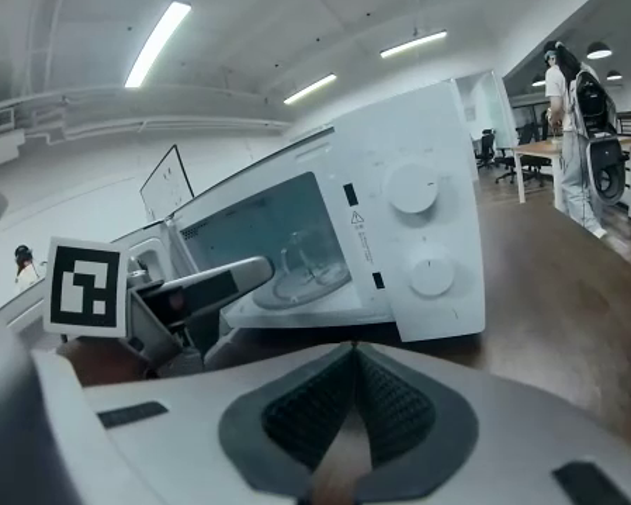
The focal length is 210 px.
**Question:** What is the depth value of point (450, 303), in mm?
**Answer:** 177

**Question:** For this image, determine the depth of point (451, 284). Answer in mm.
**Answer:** 168

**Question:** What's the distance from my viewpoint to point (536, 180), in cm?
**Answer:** 239

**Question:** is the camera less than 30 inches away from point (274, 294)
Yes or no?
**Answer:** Yes

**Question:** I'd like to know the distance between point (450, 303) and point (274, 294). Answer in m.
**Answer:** 0.27

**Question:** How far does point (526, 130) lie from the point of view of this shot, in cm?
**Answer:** 251

